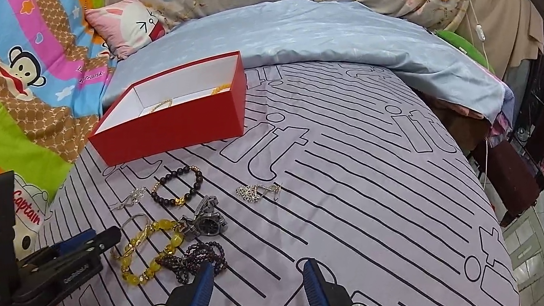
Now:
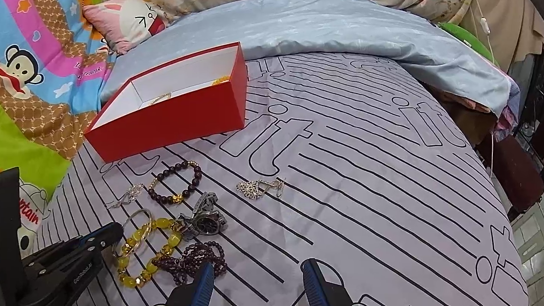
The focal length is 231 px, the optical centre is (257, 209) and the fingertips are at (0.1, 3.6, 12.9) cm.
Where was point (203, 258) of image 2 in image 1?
[205, 257]
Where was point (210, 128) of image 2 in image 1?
[210, 134]
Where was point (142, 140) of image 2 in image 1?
[144, 145]
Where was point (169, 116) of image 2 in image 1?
[170, 123]
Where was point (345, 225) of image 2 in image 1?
[338, 227]
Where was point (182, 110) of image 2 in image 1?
[183, 117]
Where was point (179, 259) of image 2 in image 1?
[181, 258]
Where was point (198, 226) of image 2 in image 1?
[199, 227]
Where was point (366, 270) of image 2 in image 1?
[358, 269]
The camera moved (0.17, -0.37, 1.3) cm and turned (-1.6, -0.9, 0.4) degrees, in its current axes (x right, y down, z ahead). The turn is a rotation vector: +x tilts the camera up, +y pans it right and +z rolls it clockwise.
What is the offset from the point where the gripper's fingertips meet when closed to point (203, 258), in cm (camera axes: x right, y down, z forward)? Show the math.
Match in image 1: (205, 257)
Lens distortion: small
With the camera's turn undone = (205, 257) rotated by (1.6, 0.9, -0.4) degrees = (209, 251)
Shift in y = 251 - 258 = -7 px, too small to triangulate
Depth by eye: about 18.5 cm
Right of the camera: about -4.5 cm
Down from the camera: about 4.0 cm
From the fingertips = (right, down, depth) - fingertips = (-4.5, 4.0, 18.5) - (0.1, 3.6, 12.9) = (-4.6, 0.4, 5.6) cm
Is that point where the fingertips would close? no
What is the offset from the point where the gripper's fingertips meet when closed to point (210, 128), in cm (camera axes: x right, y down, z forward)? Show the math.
Match in image 1: (210, 134)
Lens distortion: small
With the camera's turn undone = (210, 134) rotated by (1.6, 0.9, -0.4) degrees = (213, 127)
Shift in x = 213 - 210 = 3 px, too small to triangulate
Depth by eye: about 26.2 cm
Right of the camera: about -5.8 cm
Down from the camera: about -9.9 cm
From the fingertips = (right, down, depth) - fingertips = (-5.8, -9.9, 26.2) - (0.1, 3.6, 12.9) = (-5.9, -13.5, 13.3) cm
Is that point where the fingertips would close? no
